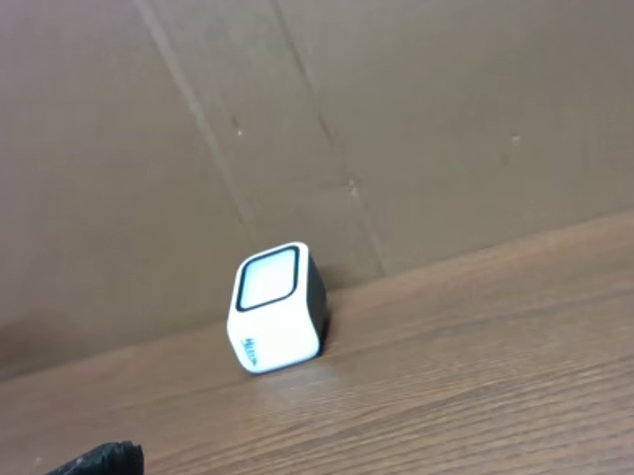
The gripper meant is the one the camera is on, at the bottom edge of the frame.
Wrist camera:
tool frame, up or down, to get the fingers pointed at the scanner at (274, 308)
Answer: Down.
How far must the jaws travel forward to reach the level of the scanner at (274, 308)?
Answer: 39.4 centimetres.
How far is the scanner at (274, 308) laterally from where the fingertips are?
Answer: Left 11.7 centimetres.
